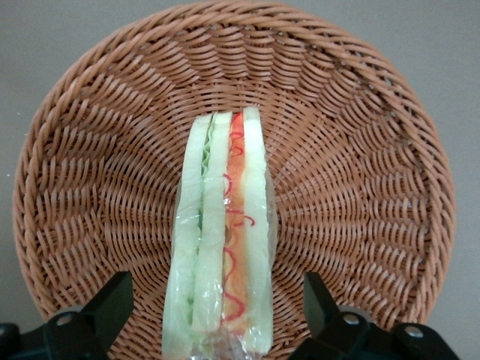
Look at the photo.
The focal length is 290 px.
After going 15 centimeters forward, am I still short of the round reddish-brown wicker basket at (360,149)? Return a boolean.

false

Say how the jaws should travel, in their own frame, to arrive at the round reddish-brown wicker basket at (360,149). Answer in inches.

The hand-frame displacement from the fingertips to the round reddish-brown wicker basket at (360,149) is 4.1 inches right, 2.7 inches up and 2.8 inches forward.

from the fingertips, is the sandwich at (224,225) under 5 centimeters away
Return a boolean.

true

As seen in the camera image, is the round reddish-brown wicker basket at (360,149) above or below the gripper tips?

The round reddish-brown wicker basket at (360,149) appears above the gripper tips in the camera image.

